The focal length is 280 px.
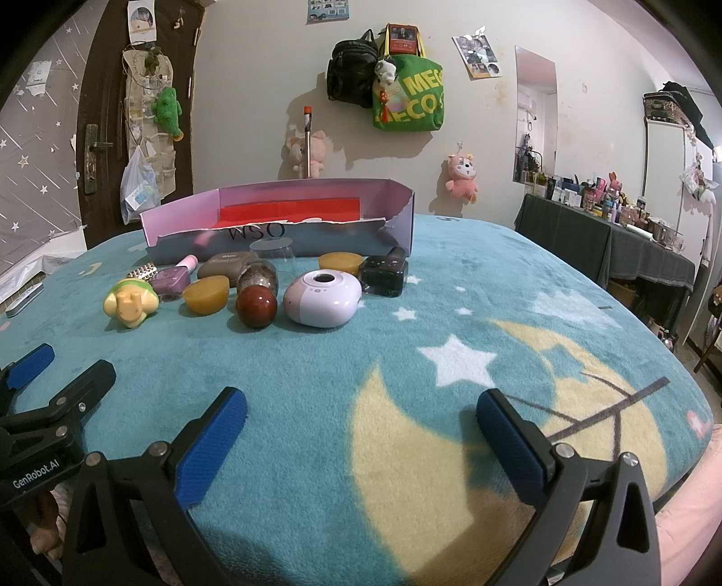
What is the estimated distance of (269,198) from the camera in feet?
1.434

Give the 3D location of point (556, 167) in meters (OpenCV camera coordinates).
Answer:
(1.140, -0.849, 1.153)

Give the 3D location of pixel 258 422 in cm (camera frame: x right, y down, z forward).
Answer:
(-4.3, 4.6, 10.4)

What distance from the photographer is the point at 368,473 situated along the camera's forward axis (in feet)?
0.282

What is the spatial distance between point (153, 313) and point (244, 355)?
110 millimetres

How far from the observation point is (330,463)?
8.9 centimetres

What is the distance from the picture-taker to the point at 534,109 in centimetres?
99.3

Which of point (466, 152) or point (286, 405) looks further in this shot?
point (466, 152)

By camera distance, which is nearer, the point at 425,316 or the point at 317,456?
the point at 317,456

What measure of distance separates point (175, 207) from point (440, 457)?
1.368ft

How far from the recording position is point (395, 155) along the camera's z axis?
119.0cm

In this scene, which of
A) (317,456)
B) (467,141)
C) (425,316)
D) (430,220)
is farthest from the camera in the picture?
(467,141)

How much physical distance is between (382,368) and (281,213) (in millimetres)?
393

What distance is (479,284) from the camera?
224 mm

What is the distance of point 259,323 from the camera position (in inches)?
6.22

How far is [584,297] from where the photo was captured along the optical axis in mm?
211

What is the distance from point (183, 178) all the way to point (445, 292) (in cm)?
150.5
